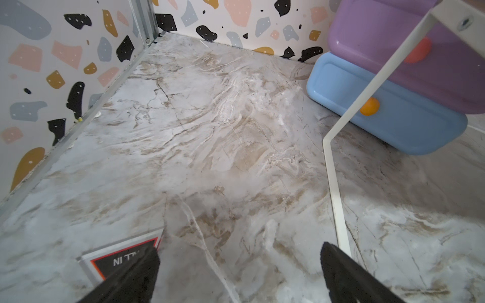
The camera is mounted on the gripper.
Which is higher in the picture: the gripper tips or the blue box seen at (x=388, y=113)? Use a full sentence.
The blue box seen at (x=388, y=113) is higher in the picture.
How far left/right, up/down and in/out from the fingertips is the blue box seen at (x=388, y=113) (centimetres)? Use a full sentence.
Using the gripper's own axes, the move from the fingertips to the blue box seen at (x=388, y=113) is 21.0 cm right, 3.2 cm up and 17.8 cm forward.
